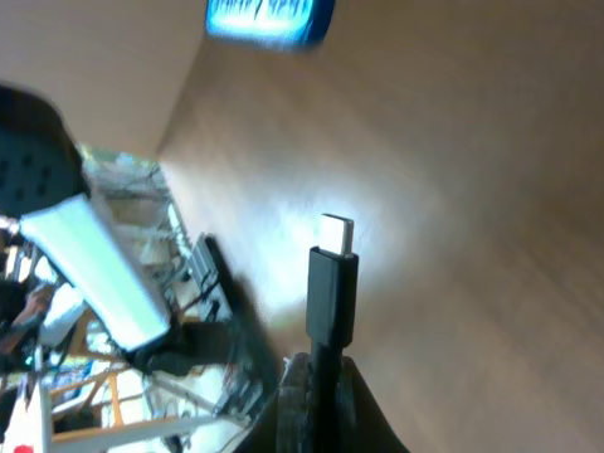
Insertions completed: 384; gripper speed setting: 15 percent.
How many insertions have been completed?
384 insertions
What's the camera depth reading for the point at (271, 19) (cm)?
14 cm
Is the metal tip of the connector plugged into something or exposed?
Exposed, not plugged in
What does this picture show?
A black USB-style connector with a metal tip is held by dark gripper fingers above a brown surface, with a blurry, cluttered room off to the left.
